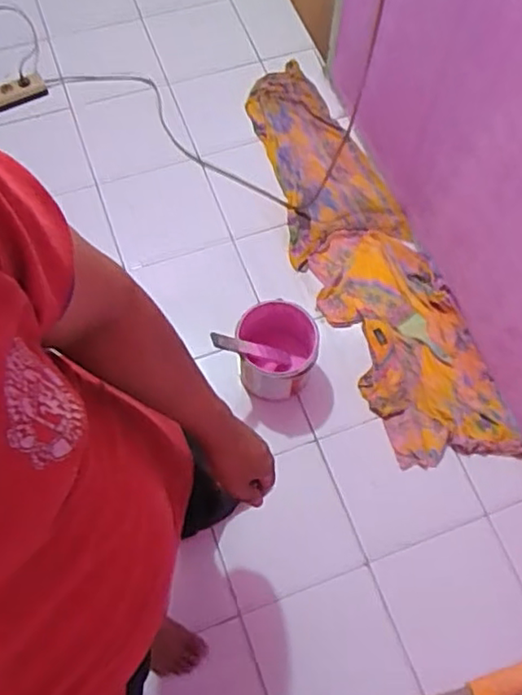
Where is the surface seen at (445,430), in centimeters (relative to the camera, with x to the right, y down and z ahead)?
(42.1, 18.8, 143.9)

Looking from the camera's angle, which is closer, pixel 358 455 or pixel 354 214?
pixel 358 455

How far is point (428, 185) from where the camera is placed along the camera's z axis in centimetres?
153.2

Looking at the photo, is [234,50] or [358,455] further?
[234,50]

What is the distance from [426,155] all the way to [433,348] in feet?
1.51

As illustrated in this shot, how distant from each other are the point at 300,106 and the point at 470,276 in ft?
2.32

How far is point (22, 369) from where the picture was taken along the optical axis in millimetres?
292

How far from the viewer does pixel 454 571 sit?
1342 millimetres

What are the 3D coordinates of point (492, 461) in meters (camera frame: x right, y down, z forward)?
(0.522, 0.258, 1.422)

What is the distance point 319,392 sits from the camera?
4.844 feet

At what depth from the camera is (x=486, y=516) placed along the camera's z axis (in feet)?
4.54

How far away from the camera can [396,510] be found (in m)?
1.41

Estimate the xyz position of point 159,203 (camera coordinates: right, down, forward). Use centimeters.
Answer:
(-27.4, -38.8, 172.4)

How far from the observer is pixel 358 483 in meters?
1.43

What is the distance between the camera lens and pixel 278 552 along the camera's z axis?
4.506 ft

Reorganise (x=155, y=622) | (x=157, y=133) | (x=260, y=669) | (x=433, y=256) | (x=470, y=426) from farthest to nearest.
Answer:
(x=157, y=133) → (x=433, y=256) → (x=470, y=426) → (x=260, y=669) → (x=155, y=622)

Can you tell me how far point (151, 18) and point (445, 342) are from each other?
130.6cm

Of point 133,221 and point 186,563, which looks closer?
point 186,563

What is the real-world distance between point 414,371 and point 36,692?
1242 mm

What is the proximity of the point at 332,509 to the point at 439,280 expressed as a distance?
614 mm

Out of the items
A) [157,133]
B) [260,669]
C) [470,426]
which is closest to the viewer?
[260,669]

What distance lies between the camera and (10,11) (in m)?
1.93

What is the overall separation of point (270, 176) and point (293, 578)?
1.03m
